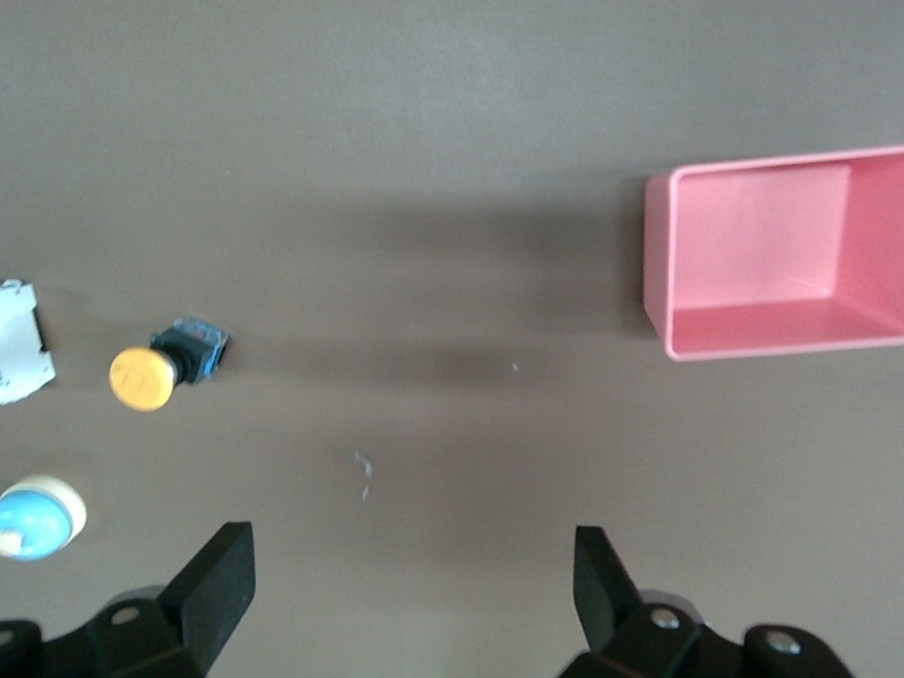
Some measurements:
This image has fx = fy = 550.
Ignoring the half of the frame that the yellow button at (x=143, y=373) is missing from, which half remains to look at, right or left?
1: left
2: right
1
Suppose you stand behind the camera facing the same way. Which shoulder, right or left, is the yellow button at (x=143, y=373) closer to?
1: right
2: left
2
